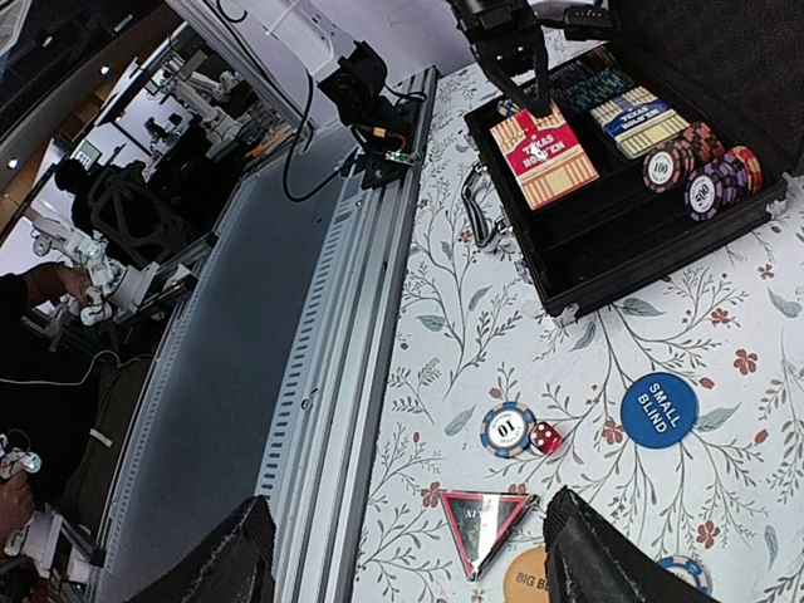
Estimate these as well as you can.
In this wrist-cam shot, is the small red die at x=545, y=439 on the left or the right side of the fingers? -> Right
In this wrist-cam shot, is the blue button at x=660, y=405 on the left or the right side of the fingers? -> Right
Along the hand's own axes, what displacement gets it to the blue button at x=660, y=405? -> Right 15.4 cm, down 6.5 cm, forward 11.0 cm
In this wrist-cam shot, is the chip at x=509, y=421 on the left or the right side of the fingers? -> Right
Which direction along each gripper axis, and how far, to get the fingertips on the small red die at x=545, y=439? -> Right 9.1 cm, down 10.3 cm, forward 13.0 cm
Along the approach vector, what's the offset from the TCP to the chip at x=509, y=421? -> Approx. 15.3 cm
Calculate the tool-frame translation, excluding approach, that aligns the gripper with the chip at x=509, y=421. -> Right 7.1 cm, down 10.7 cm
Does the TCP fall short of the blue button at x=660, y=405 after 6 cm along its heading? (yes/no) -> Yes
